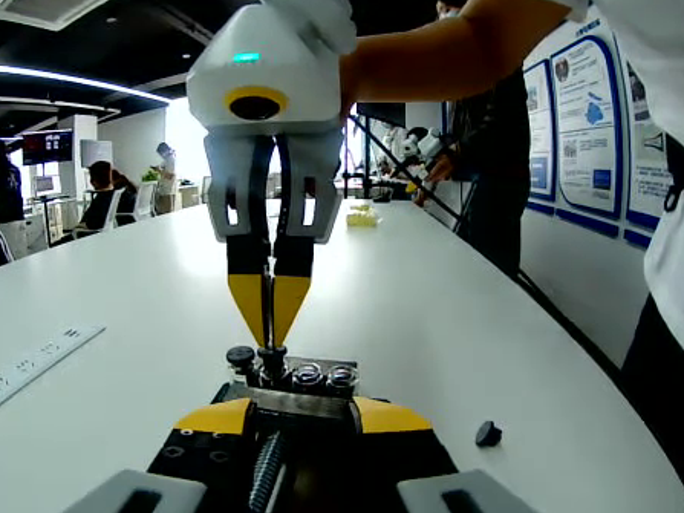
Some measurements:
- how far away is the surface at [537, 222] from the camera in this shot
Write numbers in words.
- two hundred twenty-five centimetres
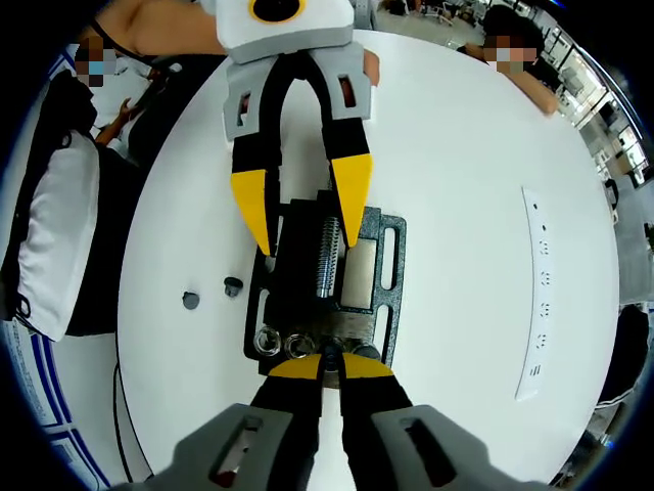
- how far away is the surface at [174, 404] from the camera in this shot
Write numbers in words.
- sixteen centimetres
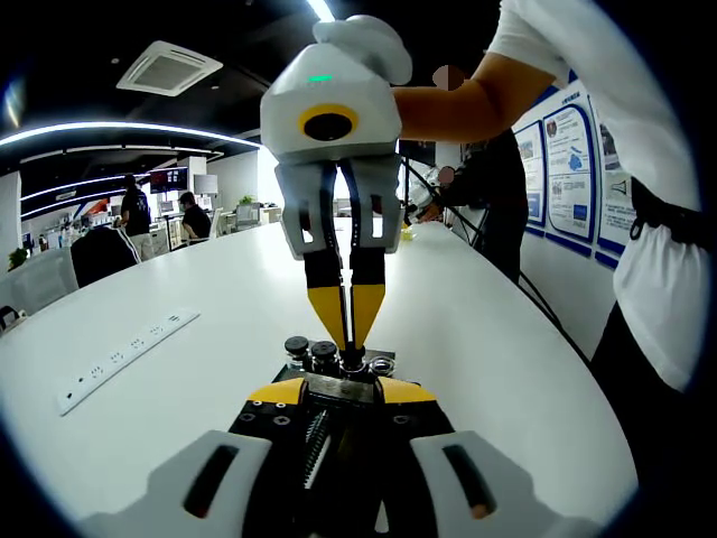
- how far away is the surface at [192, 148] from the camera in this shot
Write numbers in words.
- four hundred thirty-four centimetres
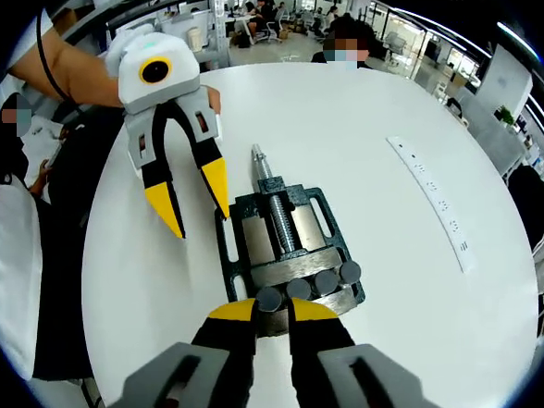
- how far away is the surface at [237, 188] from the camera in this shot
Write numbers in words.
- twenty-five centimetres
